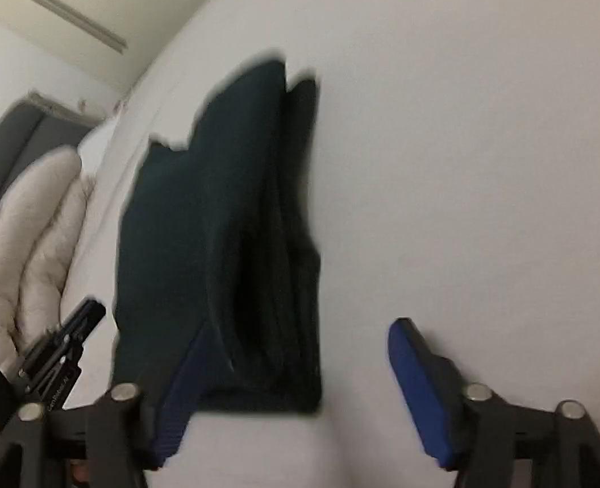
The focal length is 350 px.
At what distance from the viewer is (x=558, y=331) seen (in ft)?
0.262

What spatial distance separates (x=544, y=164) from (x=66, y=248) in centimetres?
110.4

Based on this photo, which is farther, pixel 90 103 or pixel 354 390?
pixel 90 103

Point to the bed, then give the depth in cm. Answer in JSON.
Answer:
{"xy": [525, 122], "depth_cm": 10.7}

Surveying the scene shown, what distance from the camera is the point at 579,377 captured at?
0.230 ft

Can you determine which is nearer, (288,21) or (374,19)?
(374,19)

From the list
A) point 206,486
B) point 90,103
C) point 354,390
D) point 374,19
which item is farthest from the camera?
point 90,103

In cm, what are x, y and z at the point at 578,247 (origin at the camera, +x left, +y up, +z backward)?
(-8.6, -0.2, -8.2)

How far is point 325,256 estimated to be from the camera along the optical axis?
0.548ft

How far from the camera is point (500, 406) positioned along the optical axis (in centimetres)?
6.3

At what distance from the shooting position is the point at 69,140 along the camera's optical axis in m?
1.699

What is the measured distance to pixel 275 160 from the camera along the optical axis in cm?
19.9

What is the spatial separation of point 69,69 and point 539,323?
295.3cm

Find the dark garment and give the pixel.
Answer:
(236, 236)

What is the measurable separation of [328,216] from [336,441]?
106 mm

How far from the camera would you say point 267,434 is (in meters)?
0.152

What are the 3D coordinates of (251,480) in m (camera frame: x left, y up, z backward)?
(0.024, -0.121, -0.147)

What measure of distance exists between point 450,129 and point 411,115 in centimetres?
2.6

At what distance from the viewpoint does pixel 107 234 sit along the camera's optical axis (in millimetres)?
612
